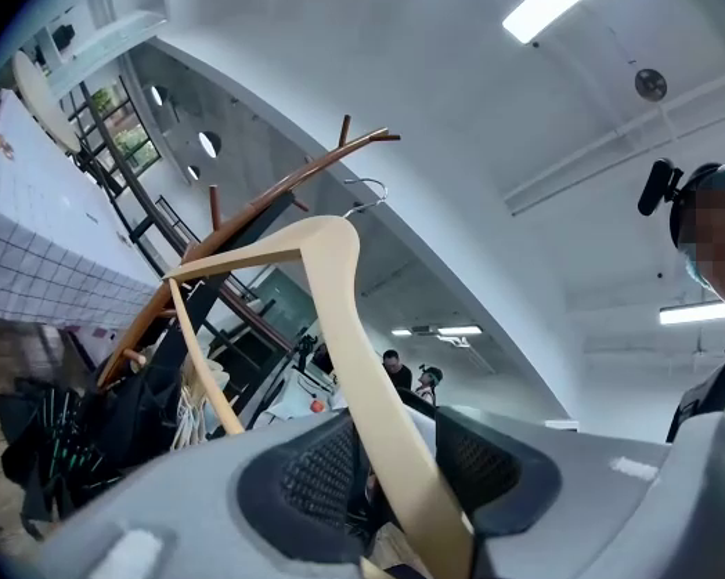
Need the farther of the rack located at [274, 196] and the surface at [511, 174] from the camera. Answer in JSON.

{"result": "surface at [511, 174]"}

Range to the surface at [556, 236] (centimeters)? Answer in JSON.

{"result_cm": 166.2}

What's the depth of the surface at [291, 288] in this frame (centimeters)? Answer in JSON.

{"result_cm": 555.3}

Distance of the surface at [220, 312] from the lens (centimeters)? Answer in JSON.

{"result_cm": 368.9}

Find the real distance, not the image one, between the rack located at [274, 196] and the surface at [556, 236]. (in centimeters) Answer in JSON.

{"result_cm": 259.3}

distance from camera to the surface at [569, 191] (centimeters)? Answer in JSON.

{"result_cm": 131.6}

